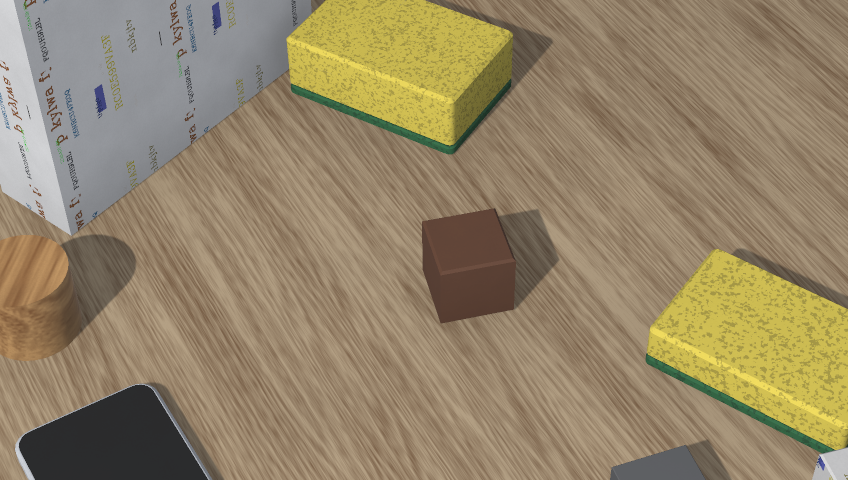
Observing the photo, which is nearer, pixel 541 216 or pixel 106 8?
pixel 106 8

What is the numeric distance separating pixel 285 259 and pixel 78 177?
11.6cm

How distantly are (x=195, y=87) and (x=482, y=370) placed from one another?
234 mm

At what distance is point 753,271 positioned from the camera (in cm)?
78.8

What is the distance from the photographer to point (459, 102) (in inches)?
34.10

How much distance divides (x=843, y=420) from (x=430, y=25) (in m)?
0.331

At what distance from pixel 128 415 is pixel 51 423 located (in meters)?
0.036

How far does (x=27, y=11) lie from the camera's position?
744 mm

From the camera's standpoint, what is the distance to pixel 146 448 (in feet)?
2.423

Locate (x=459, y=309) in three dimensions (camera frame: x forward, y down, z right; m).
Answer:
(0.795, 0.035, 0.018)

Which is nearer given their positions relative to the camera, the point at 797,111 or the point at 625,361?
the point at 625,361

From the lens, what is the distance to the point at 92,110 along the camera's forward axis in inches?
32.02

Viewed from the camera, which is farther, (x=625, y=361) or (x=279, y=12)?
(x=279, y=12)

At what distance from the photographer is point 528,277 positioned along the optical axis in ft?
2.698

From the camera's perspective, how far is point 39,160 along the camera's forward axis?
81.6cm

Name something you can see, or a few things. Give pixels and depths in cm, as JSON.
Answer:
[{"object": "sponge", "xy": [402, 67], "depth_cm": 87.8}]

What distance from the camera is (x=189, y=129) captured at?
888mm

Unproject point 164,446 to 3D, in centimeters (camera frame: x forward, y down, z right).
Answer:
(73.9, 9.6, -12.1)
